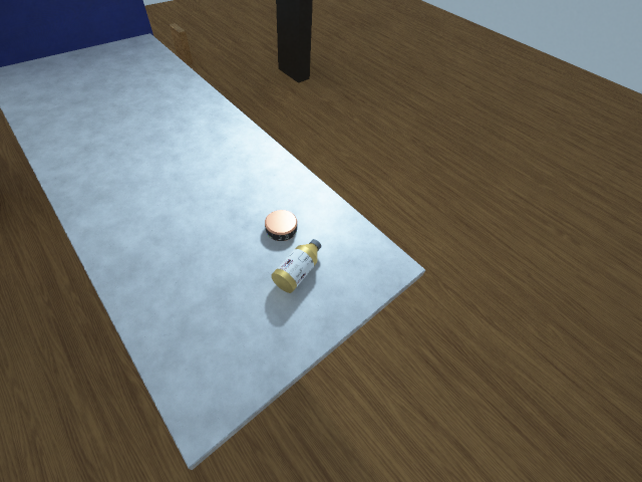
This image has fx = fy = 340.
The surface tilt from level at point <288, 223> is 1 degree.
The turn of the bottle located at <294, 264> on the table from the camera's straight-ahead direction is 29 degrees.
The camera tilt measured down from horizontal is 53 degrees.
